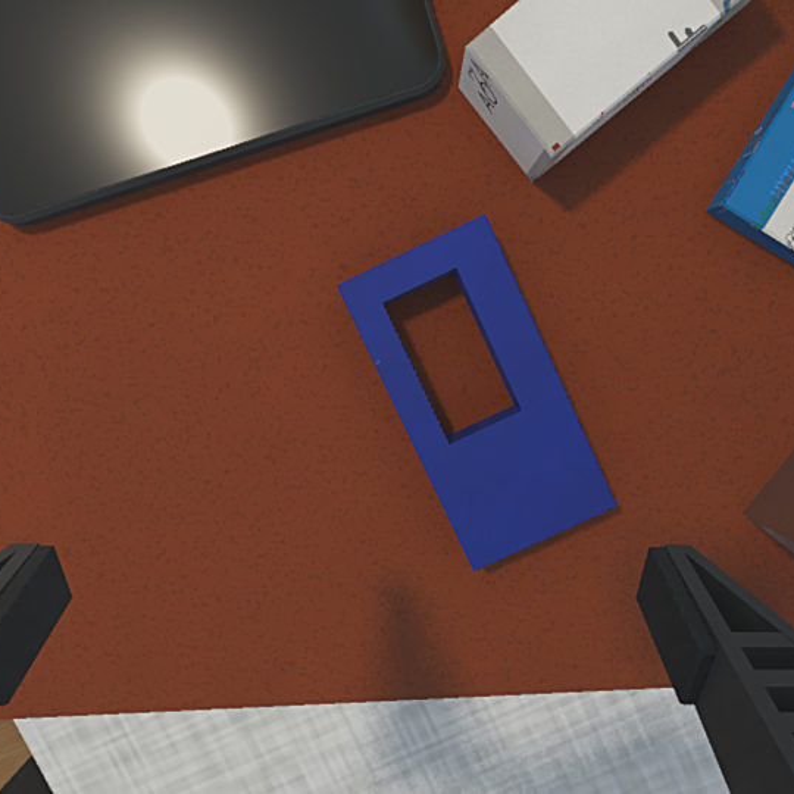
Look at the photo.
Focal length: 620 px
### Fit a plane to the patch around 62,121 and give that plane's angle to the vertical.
90°

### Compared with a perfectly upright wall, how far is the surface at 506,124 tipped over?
0°

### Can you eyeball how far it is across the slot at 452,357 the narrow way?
0.024 meters

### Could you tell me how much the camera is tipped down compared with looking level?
84°

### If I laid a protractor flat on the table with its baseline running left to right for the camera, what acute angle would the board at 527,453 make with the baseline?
65°

